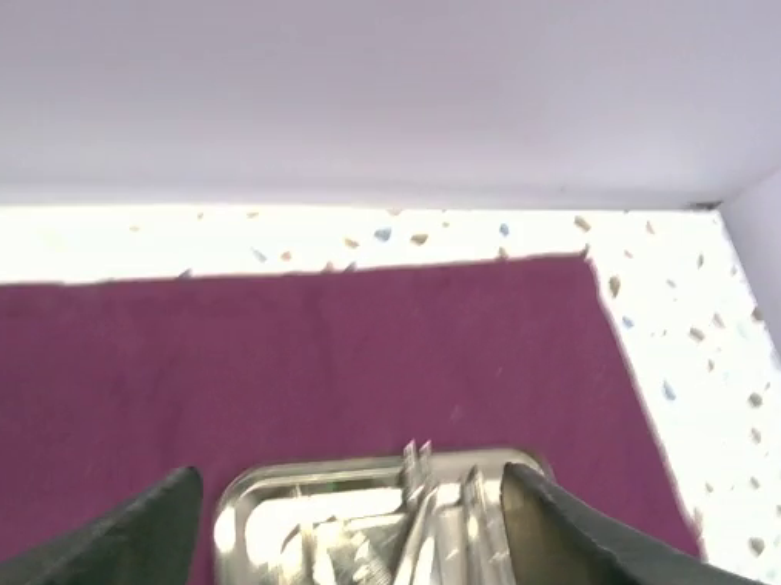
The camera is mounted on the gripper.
the cloth at (45, 401) distance from fingertips (m): 0.25
